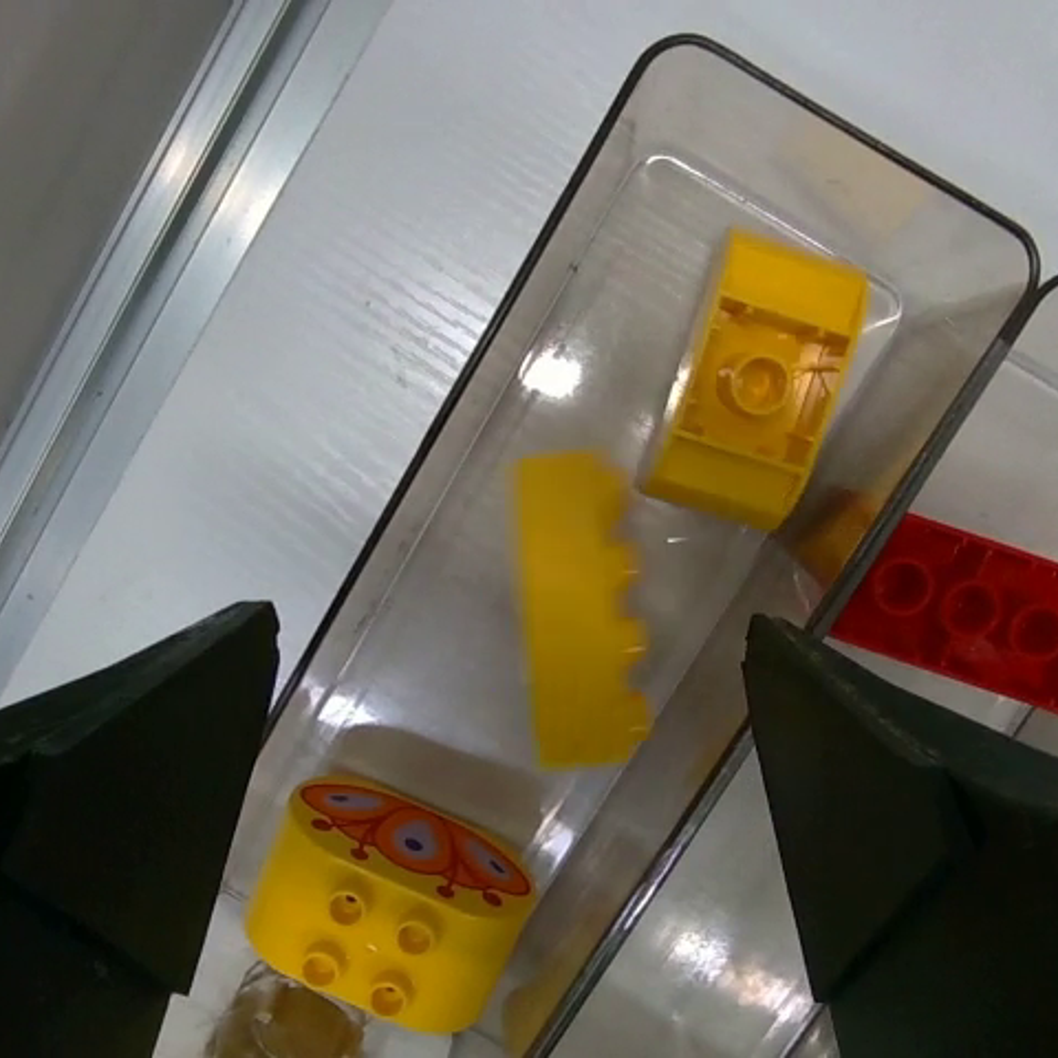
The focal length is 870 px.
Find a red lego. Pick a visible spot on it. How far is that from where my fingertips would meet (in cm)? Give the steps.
Where the fingertips would meet: at (504, 633), depth ~ 14.9 cm
Red lego: at (968, 607), depth ~ 19.0 cm
Forward = object depth - fingertip depth = 19.0 - 14.9 = 4.1 cm
Right of the fingertips ~ 10.1 cm
Down from the fingertips ~ -0.1 cm
Distance = sqrt(forward**2 + right**2 + down**2) = sqrt(4.1**2 + 10.1**2 + (-0.1)**2) = 10.9 cm
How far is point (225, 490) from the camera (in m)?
0.219
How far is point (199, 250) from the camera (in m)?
0.216
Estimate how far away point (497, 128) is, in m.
0.205
